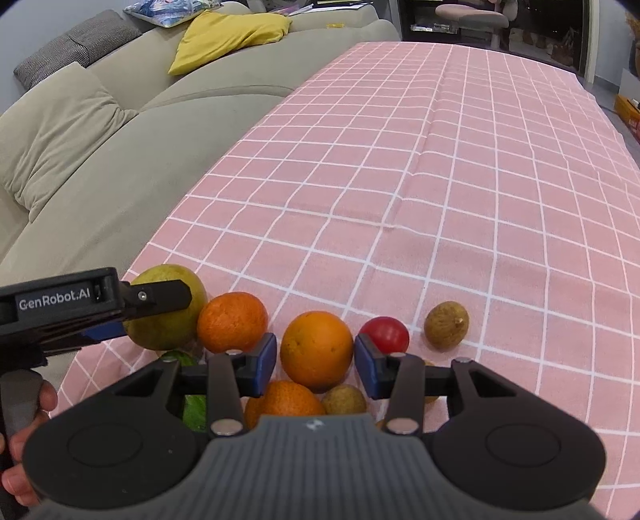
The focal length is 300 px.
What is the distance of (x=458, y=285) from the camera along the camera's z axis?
0.19 meters

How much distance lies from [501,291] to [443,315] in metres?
0.06

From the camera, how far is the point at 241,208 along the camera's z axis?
292 mm

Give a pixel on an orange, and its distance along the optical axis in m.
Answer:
[316,350], 0.151 m

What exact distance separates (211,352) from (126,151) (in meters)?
0.55

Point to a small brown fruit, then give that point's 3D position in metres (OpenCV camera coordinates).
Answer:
(343, 400), at (0.015, 0.068, 0.146)

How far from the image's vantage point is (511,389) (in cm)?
6.3

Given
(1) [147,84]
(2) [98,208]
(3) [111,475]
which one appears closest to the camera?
(3) [111,475]

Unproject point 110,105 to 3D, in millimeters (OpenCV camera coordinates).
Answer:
(-598, -477, 624)

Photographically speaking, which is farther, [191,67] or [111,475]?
[191,67]

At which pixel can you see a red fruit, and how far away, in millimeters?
[385,334], 161 millimeters

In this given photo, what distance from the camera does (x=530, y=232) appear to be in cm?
20.0

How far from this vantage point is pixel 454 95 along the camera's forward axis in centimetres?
36.2

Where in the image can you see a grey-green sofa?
(80, 152)

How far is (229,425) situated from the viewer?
56mm

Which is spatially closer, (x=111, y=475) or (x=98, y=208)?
(x=111, y=475)

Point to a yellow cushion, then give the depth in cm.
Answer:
(227, 38), 81.7 cm

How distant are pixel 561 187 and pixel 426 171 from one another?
150 millimetres

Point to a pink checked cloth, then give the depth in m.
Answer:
(440, 180), 0.255 m

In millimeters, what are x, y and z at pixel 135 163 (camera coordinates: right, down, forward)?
(-325, -192, 450)

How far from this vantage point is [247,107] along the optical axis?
1.677 ft

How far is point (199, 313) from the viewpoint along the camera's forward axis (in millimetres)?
184

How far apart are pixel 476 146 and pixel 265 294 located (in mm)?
270
